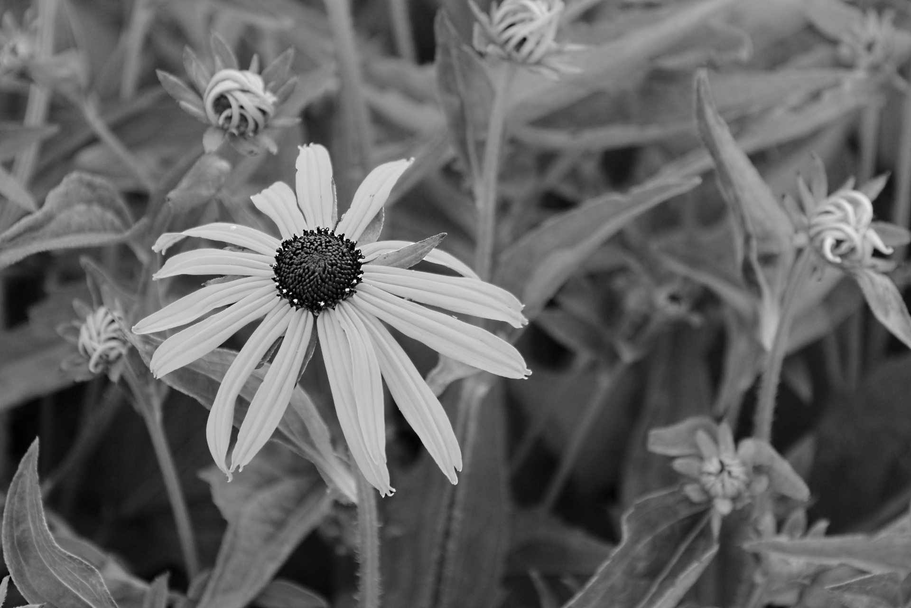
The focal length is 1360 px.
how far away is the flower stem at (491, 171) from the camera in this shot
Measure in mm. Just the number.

297

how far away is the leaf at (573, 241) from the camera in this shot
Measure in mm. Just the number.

307

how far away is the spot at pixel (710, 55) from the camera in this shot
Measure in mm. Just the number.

380

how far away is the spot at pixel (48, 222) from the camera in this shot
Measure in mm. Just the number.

280

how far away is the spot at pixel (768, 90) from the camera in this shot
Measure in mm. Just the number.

371

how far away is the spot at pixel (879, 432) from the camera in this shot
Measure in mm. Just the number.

376

